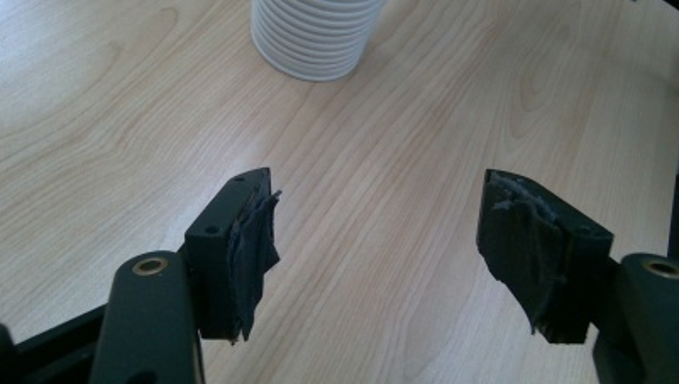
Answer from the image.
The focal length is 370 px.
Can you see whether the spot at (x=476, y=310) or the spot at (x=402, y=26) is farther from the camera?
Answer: the spot at (x=402, y=26)
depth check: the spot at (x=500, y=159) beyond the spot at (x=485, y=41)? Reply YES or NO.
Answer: NO
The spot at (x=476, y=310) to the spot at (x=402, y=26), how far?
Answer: approx. 20.0 centimeters
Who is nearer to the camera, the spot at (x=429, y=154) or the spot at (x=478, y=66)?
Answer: the spot at (x=429, y=154)
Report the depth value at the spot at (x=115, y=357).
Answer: approx. 4.9 centimeters
